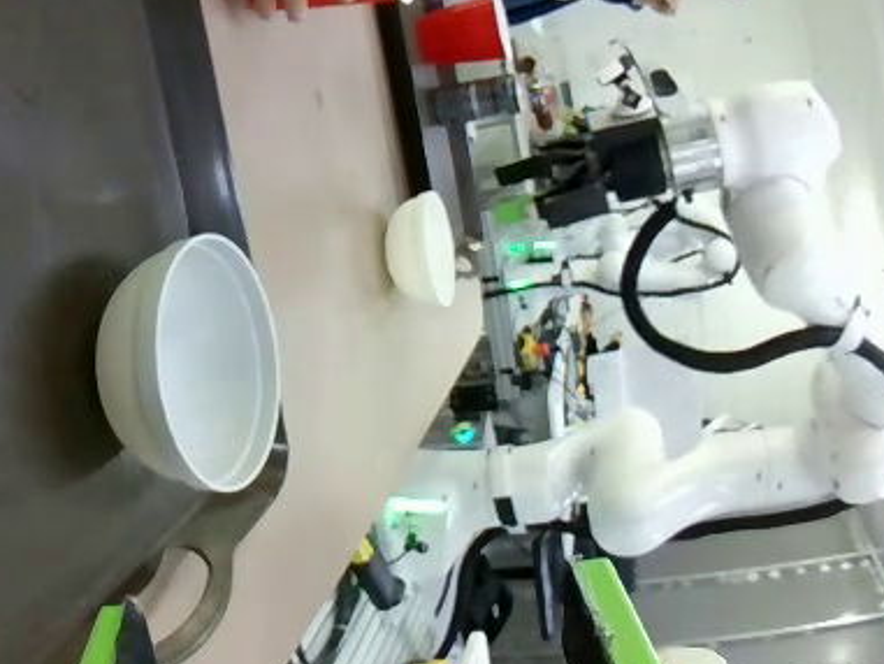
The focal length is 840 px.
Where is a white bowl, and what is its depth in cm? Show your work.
Position in the image: (421, 235)
Edge pixels: (415, 197), (424, 301)
Apparent span = √((424 - 415)² + (301 - 197)²) = 104 px
Physical span ≈ 9.9 cm
Distance = focal length × physical span / apparent span = 840 × 9.9 / 104 = 80.0 cm
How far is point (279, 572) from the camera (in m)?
0.51
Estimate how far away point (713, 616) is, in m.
3.57
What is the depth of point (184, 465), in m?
0.32
